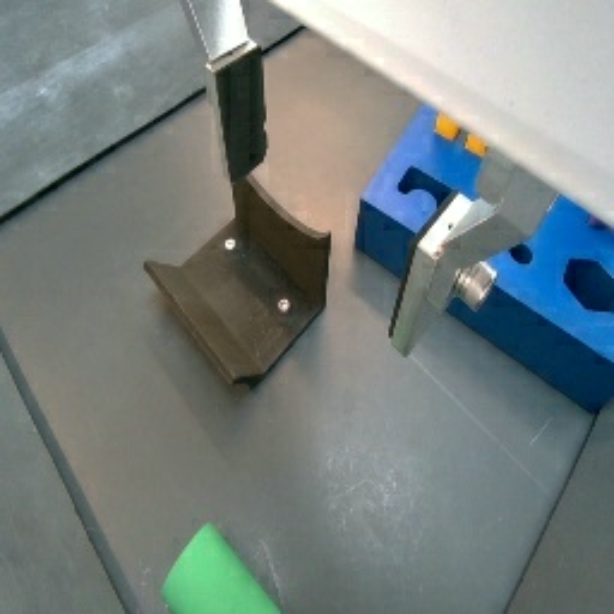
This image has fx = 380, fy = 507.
Locate any fixture and estimate the distance from the camera (centimetres).
Answer: [241, 301], 34.0 centimetres
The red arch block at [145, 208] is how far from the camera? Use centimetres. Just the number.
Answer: not found
I'm wondering how far the spot at pixel [111, 34] is from the spot at pixel [356, 207]. Use centimetres. Just the number.
Answer: 32.1
What's the camera's distance to the spot at pixel [437, 396]? Use centimetres. Just the number.
Answer: 30.8
